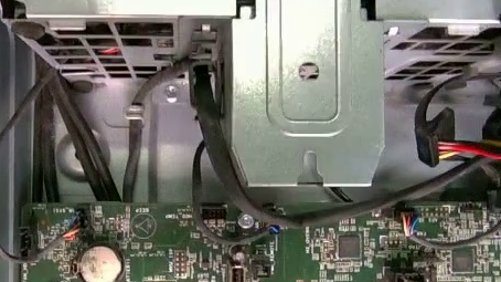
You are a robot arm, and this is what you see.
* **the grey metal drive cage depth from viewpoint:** 13.7 cm.
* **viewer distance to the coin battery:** 20.8 cm.
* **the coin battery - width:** 2.0 cm.
